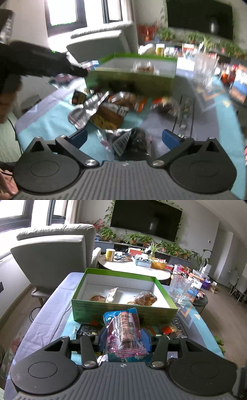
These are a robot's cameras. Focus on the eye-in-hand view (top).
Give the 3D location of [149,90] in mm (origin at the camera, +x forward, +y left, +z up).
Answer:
(268, -59, 28)

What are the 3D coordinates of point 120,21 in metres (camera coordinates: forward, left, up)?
(2.011, 0.081, 1.738)

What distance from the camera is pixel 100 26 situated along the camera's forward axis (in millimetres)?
714

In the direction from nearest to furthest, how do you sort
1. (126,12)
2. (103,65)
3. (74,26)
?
(103,65)
(74,26)
(126,12)

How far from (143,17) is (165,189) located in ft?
9.477

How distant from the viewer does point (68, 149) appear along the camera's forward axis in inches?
2.61

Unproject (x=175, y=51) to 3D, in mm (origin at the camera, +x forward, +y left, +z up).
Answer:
(1043, -536, 539)

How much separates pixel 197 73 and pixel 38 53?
40.0 centimetres

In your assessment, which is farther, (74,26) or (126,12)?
(126,12)

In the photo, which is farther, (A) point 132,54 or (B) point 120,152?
(A) point 132,54

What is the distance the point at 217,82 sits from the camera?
0.330 meters

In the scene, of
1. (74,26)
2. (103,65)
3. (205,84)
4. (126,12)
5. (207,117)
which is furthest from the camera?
(126,12)

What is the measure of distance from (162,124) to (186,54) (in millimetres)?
945

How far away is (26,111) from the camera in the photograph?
0.659 meters

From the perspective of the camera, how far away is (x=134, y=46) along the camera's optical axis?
0.771 m

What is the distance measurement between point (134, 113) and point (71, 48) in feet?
2.921

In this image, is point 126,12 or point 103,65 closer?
point 103,65

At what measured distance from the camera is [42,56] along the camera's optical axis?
0.298 ft

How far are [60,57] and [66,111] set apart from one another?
7.52 inches

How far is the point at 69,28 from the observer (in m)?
1.123

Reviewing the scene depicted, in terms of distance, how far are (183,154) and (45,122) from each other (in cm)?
29.5

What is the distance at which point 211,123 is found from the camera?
0.618 ft

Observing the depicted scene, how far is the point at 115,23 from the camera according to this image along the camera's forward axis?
2.278 feet
